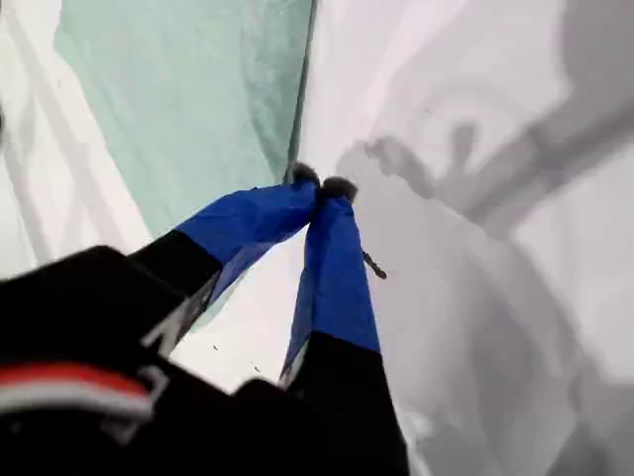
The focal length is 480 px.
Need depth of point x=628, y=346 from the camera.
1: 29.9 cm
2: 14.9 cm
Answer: 2
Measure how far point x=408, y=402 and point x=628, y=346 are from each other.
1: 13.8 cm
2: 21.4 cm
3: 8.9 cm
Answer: 3
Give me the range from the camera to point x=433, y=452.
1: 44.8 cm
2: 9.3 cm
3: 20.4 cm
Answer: 3
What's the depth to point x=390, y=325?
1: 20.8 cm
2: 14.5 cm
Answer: 1
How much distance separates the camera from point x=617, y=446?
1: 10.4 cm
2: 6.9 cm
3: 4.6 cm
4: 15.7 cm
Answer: 4
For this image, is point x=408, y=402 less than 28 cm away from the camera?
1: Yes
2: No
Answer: 1
